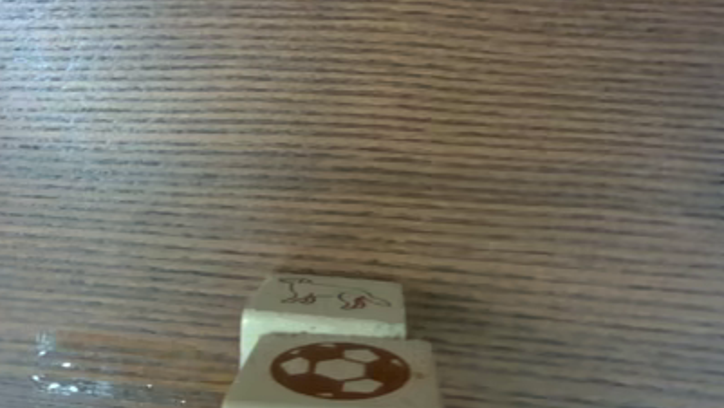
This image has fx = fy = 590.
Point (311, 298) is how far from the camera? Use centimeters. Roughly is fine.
12 centimeters.
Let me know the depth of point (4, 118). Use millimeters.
133 millimeters.
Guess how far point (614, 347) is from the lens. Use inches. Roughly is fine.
5 inches.
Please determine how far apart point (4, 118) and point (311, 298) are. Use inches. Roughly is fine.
3 inches.
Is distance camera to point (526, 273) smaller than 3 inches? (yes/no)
No.
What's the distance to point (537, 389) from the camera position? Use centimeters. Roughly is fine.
14 centimeters.
